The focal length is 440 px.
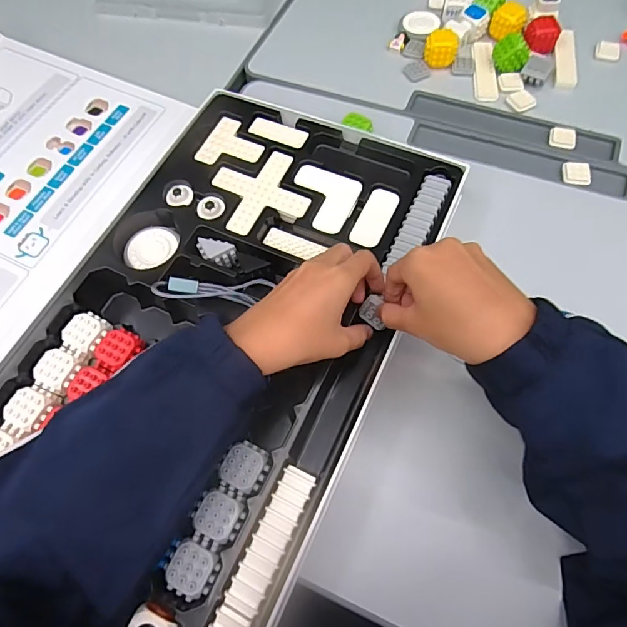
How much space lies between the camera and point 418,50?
57.1 cm

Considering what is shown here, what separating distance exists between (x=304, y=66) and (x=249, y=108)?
6.39 inches

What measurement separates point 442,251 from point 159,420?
0.675ft

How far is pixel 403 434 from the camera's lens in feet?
1.23

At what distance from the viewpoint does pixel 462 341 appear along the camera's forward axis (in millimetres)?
269

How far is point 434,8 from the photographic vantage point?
61.9 centimetres

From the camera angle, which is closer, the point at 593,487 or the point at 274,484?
the point at 593,487

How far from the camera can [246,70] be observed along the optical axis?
0.59 m

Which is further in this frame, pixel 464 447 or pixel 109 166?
pixel 109 166

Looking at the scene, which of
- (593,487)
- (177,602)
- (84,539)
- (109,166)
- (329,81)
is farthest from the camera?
(329,81)

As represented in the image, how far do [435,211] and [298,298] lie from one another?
19.3 centimetres

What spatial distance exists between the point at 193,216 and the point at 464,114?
0.35 meters

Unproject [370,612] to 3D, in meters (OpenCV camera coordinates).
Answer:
(0.043, 0.222, 0.326)

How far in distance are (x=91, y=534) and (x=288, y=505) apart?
0.13 meters

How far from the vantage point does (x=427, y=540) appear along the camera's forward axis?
34.7 cm

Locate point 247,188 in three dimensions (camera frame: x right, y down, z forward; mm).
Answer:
(-67, -127, 442)

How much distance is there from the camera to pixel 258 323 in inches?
11.45

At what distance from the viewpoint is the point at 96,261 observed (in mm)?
417

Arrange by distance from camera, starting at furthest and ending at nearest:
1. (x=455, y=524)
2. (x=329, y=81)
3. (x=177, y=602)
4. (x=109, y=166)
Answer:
(x=329, y=81)
(x=109, y=166)
(x=455, y=524)
(x=177, y=602)

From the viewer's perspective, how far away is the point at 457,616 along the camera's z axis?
0.32 metres

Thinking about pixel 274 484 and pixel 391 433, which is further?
pixel 391 433

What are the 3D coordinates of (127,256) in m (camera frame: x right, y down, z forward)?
(-0.183, -0.056, 0.432)

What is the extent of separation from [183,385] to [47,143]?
1.402 feet
